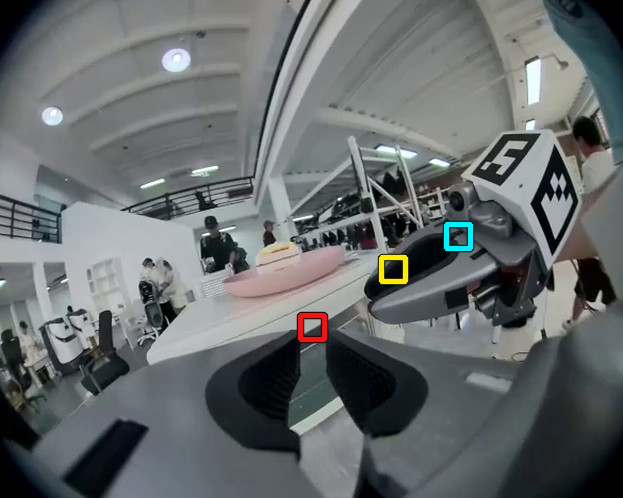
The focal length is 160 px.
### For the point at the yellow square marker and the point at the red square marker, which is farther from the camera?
point at the red square marker

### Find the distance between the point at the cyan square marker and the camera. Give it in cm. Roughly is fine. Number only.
11

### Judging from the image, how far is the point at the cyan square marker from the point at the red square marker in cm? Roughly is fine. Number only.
20

